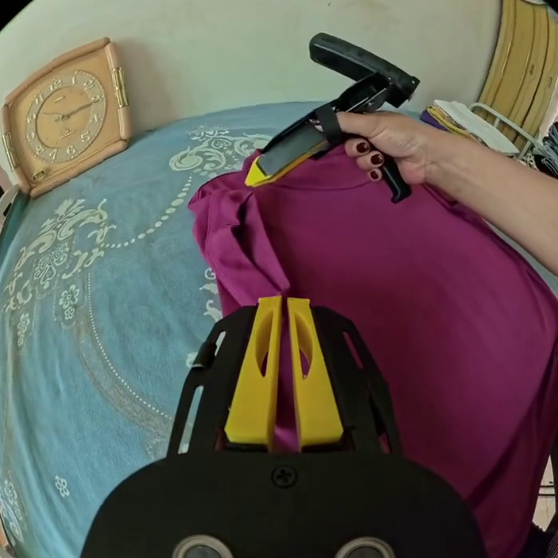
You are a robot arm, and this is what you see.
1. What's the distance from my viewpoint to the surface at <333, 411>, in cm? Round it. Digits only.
6
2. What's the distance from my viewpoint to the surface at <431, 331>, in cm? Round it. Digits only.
24
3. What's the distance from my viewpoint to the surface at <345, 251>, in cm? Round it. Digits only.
31
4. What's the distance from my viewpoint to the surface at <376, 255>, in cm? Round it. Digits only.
31
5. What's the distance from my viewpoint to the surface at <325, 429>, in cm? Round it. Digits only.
6
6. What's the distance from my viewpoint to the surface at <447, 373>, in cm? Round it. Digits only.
21
